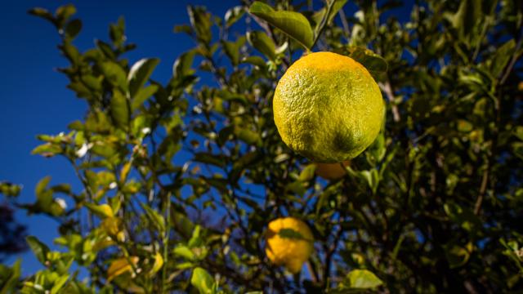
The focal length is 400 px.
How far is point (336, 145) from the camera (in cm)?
26.9
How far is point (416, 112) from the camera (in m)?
0.558
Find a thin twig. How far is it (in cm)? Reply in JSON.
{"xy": [482, 189], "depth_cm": 54.9}
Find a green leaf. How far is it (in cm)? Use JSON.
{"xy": [369, 60], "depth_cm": 29.6}
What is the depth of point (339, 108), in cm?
26.4
